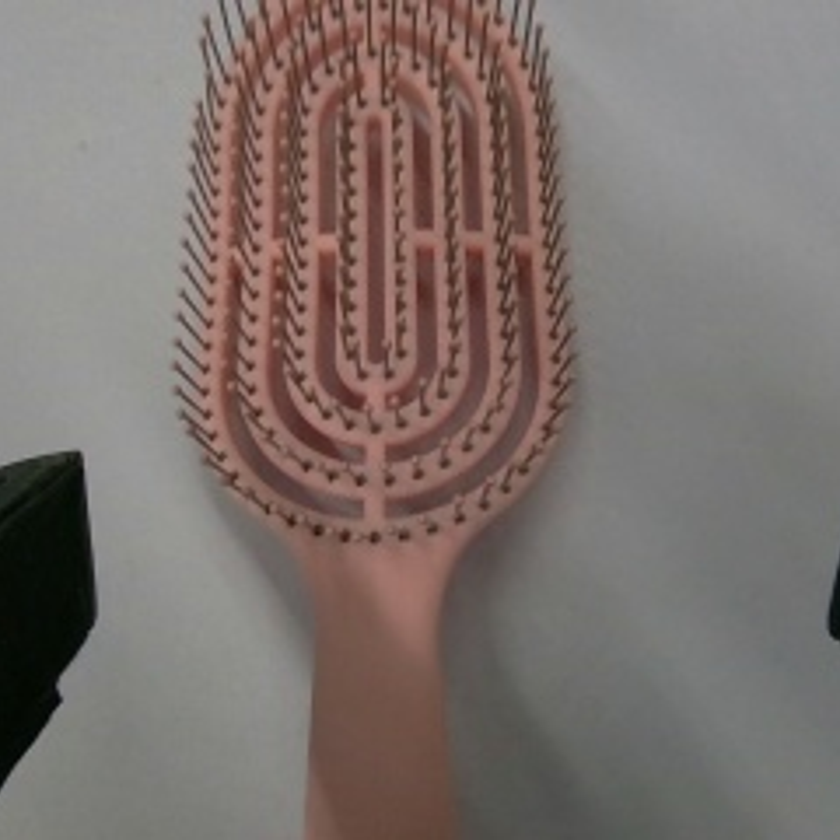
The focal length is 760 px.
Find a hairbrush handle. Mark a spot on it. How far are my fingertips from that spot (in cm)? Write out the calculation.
Where the fingertips would meet: pixel (443, 464), depth ≈ 11.2 cm
Hairbrush handle: pixel (383, 792), depth ≈ 11.1 cm
Ahead = object depth − fingertip depth = 11.1 − 11.2 = -0.1 cm
Right of the fingertips ≈ -0.9 cm
Down from the fingertips ≈ 4.8 cm
Total distance = √(ahead² + right² + down²) = √((-0.1)² + (-0.9)² + 4.8²) = 4.9 cm
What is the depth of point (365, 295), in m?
0.143
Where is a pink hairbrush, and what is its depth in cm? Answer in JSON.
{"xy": [376, 376], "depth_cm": 13.7}
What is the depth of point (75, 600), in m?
0.084
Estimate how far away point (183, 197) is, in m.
0.164
